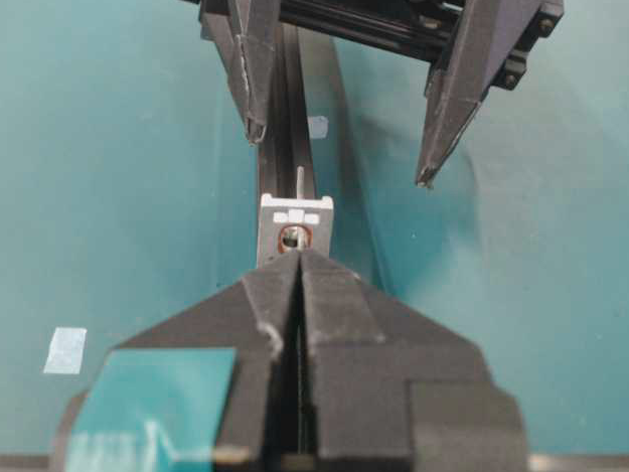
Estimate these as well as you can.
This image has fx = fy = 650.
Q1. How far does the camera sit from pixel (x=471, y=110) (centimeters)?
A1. Approximately 20.6 centimeters.

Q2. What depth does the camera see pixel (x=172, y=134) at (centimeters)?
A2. Approximately 29.8 centimeters.

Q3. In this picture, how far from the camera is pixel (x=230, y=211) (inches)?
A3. Approximately 10.4 inches.

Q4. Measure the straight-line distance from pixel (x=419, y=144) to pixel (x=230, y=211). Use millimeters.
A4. Approximately 103 millimeters.

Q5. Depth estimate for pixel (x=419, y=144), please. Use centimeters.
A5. Approximately 31.4 centimeters.

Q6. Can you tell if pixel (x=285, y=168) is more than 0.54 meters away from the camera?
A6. No.

